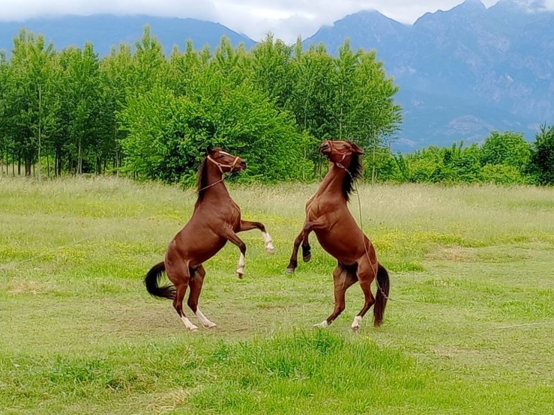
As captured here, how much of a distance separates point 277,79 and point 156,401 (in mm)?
40451

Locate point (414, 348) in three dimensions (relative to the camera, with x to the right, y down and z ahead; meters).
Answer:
(1.41, 1.45, 8.11)

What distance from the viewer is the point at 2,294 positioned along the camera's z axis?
36.3 feet

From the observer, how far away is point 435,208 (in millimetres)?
24507

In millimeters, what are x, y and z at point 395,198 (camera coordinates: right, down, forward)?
(3983, -315, 26537)

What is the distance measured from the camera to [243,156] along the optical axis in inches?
1321

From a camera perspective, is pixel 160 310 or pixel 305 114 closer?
pixel 160 310

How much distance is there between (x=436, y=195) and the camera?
3092 centimetres

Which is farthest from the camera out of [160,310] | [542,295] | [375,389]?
[542,295]

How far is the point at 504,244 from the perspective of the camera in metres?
19.1

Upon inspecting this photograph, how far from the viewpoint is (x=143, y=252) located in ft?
50.1

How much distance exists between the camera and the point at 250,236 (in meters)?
17.9

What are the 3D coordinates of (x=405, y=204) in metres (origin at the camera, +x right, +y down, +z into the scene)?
(4.05, -0.08, 24.77)

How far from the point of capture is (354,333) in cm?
861

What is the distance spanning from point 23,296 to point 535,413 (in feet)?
24.5

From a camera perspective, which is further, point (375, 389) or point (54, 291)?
point (54, 291)

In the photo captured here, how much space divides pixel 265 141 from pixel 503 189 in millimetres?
10836

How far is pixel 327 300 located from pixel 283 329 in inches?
131

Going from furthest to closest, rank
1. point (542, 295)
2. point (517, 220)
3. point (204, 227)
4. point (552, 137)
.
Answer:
point (552, 137) → point (517, 220) → point (542, 295) → point (204, 227)

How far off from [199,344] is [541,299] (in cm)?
639

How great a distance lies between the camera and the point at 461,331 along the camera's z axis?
364 inches

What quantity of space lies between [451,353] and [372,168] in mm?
39264

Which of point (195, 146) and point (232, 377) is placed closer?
point (232, 377)
